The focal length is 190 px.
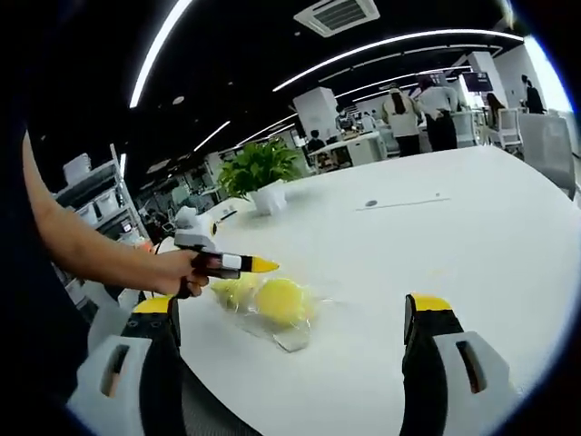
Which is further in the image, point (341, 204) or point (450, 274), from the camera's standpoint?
point (341, 204)

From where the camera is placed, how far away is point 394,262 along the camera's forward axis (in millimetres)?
298

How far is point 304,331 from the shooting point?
0.24m

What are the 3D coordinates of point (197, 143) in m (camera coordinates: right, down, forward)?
(-2.919, -2.228, 5.128)

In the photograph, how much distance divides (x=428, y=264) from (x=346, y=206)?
1.288ft

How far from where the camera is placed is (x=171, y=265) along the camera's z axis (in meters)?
0.25

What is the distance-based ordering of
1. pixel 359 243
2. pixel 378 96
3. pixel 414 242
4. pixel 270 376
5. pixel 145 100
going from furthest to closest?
pixel 378 96 → pixel 145 100 → pixel 359 243 → pixel 414 242 → pixel 270 376

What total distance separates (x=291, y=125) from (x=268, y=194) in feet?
17.95

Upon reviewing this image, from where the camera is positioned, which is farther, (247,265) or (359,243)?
(359,243)

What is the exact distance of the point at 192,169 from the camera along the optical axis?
530.9 centimetres

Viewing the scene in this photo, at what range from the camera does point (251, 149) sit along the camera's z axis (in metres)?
0.74

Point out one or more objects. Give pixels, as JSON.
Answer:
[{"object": "white table", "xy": [472, 236]}]

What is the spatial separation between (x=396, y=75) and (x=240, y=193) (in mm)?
6506

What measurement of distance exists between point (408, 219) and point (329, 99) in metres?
5.76

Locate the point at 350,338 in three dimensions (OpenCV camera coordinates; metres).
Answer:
(0.077, 0.161, 0.204)

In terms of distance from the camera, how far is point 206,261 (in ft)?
0.92

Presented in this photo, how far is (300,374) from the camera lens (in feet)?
0.58

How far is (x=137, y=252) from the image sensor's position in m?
0.23
